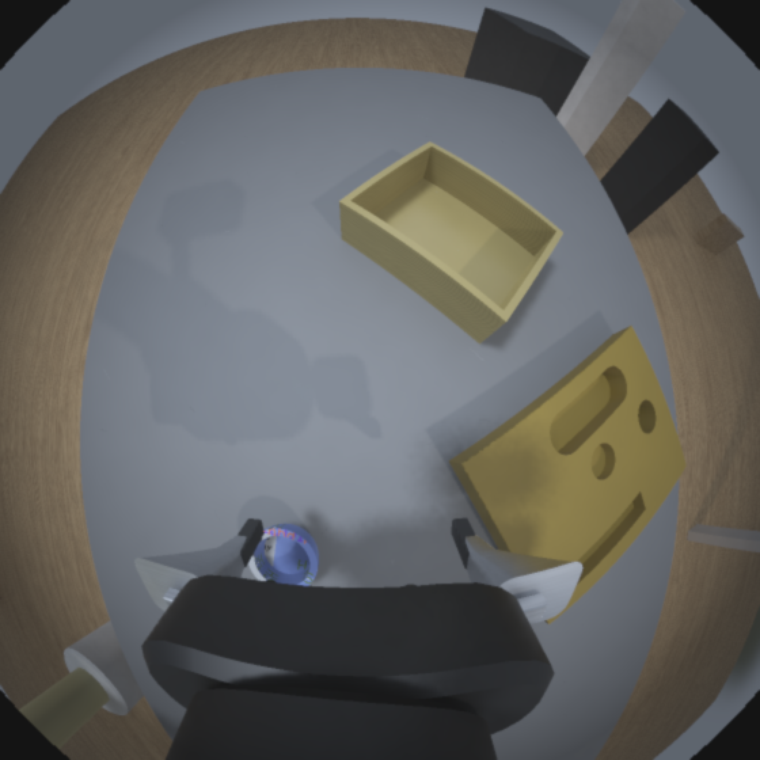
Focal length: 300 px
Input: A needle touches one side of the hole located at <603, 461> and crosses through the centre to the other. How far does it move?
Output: 2.5 centimeters
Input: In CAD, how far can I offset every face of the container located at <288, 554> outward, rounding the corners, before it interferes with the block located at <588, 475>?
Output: 9.2 centimeters
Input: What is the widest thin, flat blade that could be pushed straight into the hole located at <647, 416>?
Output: 2.6 centimeters
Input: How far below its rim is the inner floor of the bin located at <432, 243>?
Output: 3.5 centimeters
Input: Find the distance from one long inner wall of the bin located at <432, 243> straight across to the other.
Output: 8.9 centimeters
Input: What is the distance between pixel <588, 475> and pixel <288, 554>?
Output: 19.2 centimeters
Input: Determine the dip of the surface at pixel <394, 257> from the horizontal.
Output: 90°
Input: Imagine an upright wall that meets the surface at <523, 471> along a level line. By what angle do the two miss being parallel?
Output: 90°
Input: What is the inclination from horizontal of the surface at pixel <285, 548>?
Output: 0°
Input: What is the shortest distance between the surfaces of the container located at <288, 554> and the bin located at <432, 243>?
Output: 15.8 centimeters
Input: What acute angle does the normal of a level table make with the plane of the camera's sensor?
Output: 78°
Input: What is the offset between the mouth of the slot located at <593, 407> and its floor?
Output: 1.9 centimeters
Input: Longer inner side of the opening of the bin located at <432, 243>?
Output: 11.2 centimeters
